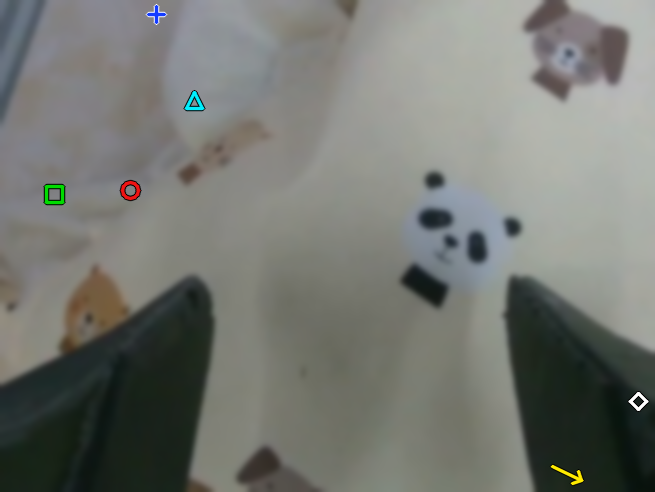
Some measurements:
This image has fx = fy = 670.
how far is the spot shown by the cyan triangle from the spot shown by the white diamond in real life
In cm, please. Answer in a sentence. The distance separating the spot shown by the white diamond and the spot shown by the cyan triangle is roughly 22.7 centimetres.
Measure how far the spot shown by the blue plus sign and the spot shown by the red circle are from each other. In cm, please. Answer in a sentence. Measured in 3D, the distance from the spot shown by the blue plus sign to the spot shown by the red circle is 11.2 centimetres.
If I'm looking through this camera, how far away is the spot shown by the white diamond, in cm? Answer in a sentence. Measured from the camera, the spot shown by the white diamond is 8.3 centimetres away.
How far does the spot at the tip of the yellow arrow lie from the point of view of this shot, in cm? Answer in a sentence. The estimated depth of the spot at the tip of the yellow arrow from the camera is 10.1 centimetres.
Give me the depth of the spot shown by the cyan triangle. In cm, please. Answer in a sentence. The depth of the spot shown by the cyan triangle is 27.4 centimetres.
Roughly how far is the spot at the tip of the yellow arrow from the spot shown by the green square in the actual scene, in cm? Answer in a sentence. The spot at the tip of the yellow arrow and the spot shown by the green square are 34.5 centimetres apart.
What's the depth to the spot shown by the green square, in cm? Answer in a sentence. The range from the camera to the spot shown by the green square is 38.0 centimetres.
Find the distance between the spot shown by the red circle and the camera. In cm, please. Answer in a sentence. The distance between the lens and the spot shown by the red circle is 37.5 centimetres.
